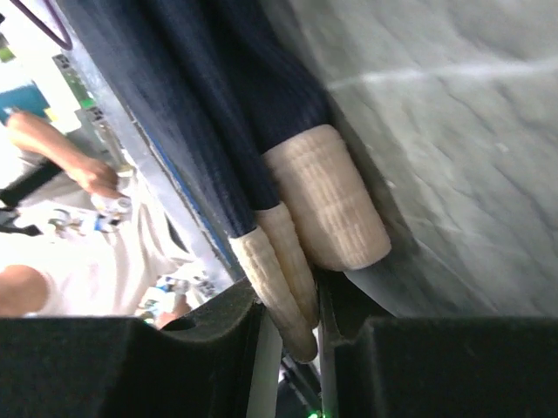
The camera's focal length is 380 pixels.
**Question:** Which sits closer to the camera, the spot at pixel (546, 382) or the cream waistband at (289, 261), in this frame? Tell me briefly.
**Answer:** It looks like the spot at pixel (546, 382) is nearer.

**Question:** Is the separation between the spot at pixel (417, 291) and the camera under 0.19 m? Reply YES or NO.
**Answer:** YES

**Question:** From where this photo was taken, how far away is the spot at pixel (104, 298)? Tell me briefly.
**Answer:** 1.08 m.

